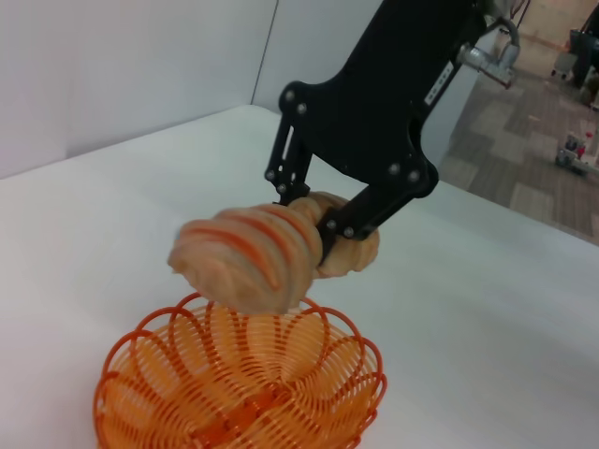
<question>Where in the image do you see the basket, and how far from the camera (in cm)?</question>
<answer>(239, 394), 33.8 centimetres</answer>
